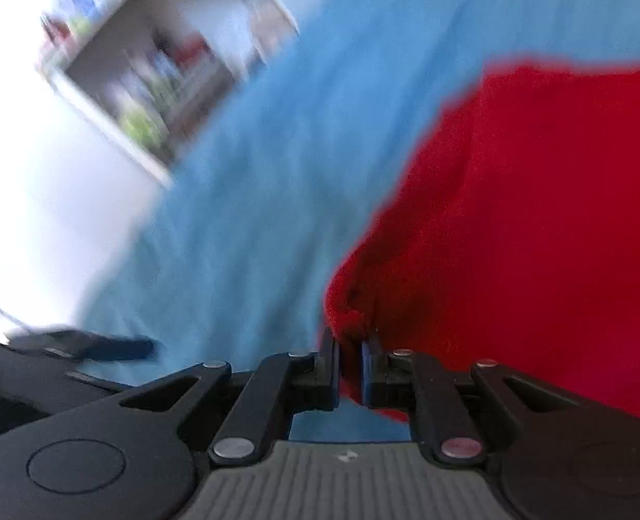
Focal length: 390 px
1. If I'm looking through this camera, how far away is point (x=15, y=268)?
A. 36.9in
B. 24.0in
A.
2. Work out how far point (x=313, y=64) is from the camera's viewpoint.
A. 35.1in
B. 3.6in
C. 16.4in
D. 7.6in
C.
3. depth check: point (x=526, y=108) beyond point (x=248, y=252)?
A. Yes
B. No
B.
